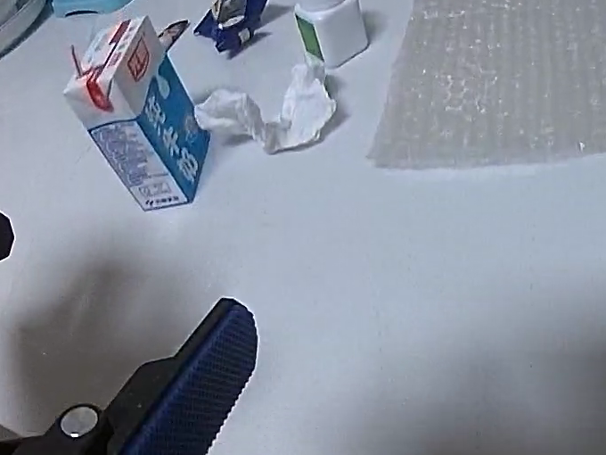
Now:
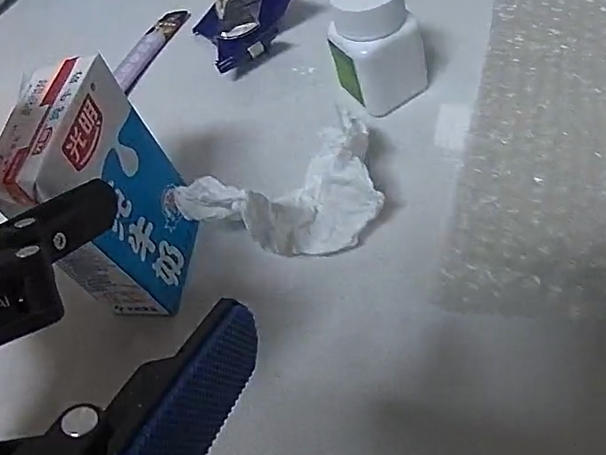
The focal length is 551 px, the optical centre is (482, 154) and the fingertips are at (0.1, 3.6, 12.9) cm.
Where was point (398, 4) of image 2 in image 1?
out of view
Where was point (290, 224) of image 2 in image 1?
[273, 130]
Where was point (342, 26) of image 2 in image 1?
[304, 3]
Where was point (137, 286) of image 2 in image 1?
[167, 174]
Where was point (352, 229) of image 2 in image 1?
[316, 127]
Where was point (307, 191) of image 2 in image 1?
[285, 110]
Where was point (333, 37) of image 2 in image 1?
[299, 12]
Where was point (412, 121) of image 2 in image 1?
[356, 68]
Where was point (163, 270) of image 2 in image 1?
[184, 168]
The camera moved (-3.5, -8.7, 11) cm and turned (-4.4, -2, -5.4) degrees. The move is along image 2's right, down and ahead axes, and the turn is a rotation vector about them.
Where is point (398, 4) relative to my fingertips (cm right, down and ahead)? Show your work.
Match in image 1: out of view, so can't triangulate
Estimated depth ≈ 26.0 cm
Right of the camera ≈ -4.1 cm
Down from the camera ≈ -7.3 cm
Offset = (right, down, depth) - fingertips = (-4.1, -7.3, 26.0) - (0.1, 3.6, 12.9) = (-4.2, -10.9, 13.1) cm
Between the fingers? no
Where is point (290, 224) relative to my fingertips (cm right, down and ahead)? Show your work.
Match in image 1: (273, 130)
Lens distortion: small
Corrected for the turn = (273, 130) rotated by (4.4, 2, 5.4) degrees = (298, 69)
Parallax in y = 69 - 224 = -155 px
Pixels from centre = 69 - 154 = -85 px
Depth = (focal length × move down - pixels from centre × move ahead) / parallax = (551 × (-8.7) - (-85) × 11) / (-155) = (-4793.7 - (-935)) / (-155) = -3858.7 / (-155) = 24.9 cm
Right of the camera ≈ -9.1 cm
Down from the camera ≈ 3.3 cm
Offset = (right, down, depth) - fingertips = (-9.1, 3.3, 24.9) - (0.1, 3.6, 12.9) = (-9.2, -0.3, 12.0) cm
Between the fingers? no
